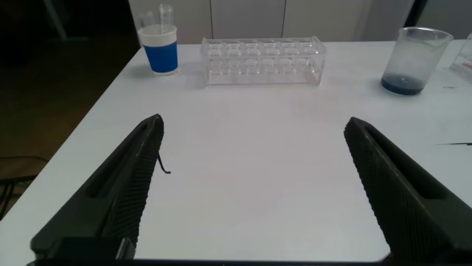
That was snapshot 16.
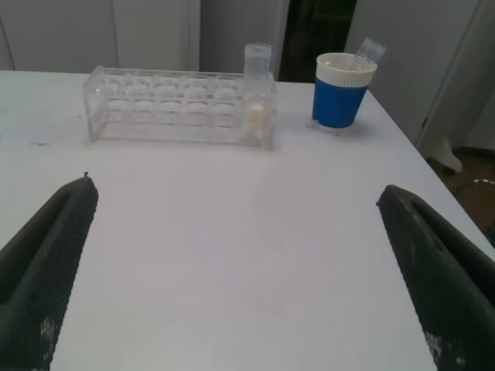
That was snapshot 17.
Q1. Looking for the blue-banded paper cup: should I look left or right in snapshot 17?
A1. right

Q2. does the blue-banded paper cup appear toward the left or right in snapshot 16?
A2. left

